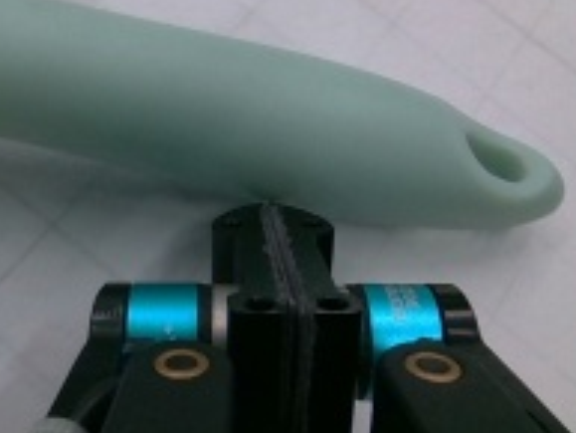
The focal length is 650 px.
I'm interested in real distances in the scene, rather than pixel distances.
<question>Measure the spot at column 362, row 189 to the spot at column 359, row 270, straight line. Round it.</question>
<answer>0.02 m.</answer>
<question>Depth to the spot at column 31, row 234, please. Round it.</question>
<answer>0.11 m.</answer>
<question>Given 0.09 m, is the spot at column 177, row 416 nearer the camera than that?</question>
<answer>Yep.</answer>
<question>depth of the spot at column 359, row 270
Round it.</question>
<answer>0.12 m.</answer>
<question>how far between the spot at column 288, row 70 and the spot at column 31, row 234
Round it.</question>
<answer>0.05 m.</answer>
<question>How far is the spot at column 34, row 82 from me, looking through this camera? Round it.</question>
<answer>0.09 m.</answer>
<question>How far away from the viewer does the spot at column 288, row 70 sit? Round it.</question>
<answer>0.09 m.</answer>
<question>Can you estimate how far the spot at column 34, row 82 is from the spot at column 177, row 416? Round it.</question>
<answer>0.06 m.</answer>
